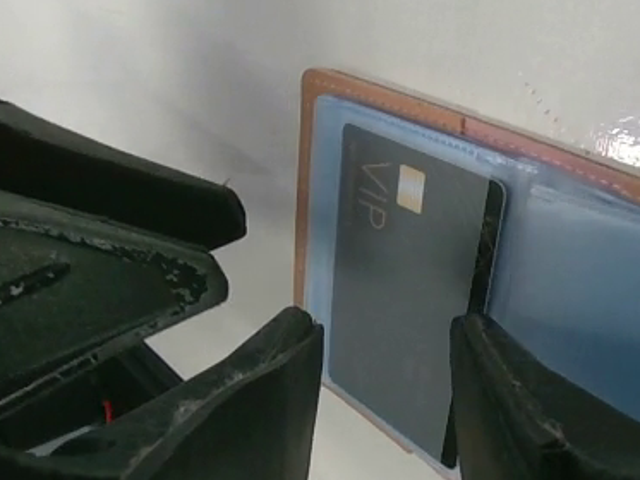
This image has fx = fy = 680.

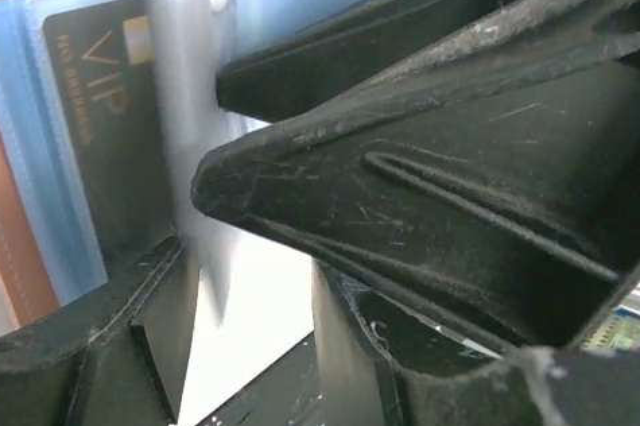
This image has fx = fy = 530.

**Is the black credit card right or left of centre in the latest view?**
Left.

